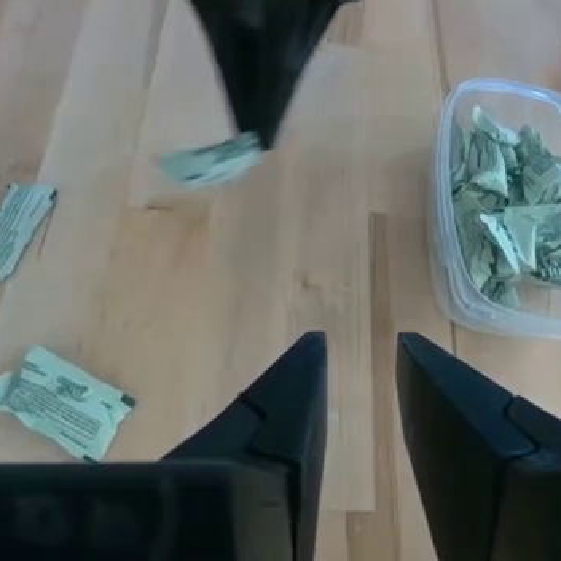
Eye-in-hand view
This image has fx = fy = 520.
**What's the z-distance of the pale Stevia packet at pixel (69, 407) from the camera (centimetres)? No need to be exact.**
22 cm.

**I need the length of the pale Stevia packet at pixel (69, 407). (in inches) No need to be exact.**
Maybe 2 in.

